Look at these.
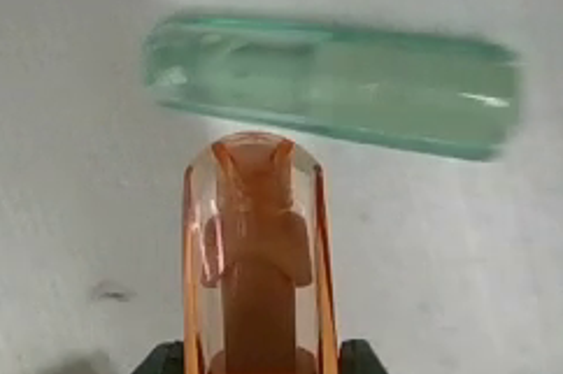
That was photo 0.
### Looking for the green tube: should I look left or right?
Right

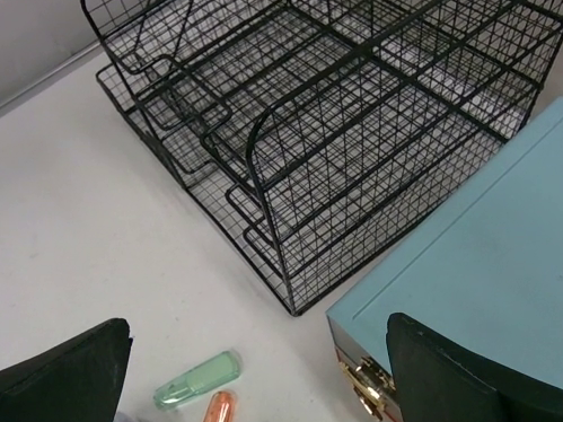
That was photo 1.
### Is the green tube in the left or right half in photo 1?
Left

